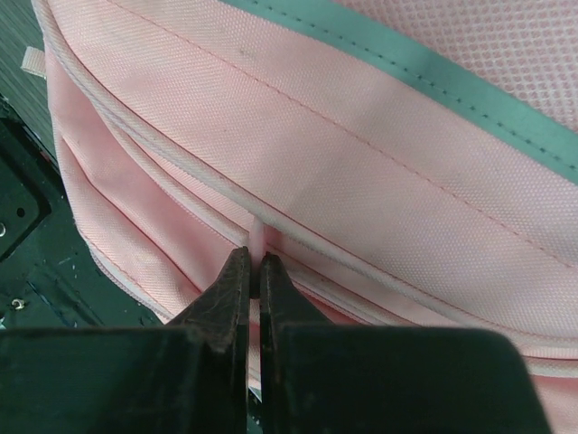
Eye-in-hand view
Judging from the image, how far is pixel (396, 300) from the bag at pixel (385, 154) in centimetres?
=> around 4.6 centimetres
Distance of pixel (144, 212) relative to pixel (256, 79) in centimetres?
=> around 7.1 centimetres
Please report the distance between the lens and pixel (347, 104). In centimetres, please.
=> around 10.7 centimetres
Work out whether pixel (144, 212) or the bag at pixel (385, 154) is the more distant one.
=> pixel (144, 212)
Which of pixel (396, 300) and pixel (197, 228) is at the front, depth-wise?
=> pixel (396, 300)
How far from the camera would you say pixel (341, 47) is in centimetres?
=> around 10.4 centimetres
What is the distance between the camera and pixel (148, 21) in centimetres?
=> around 11.4 centimetres
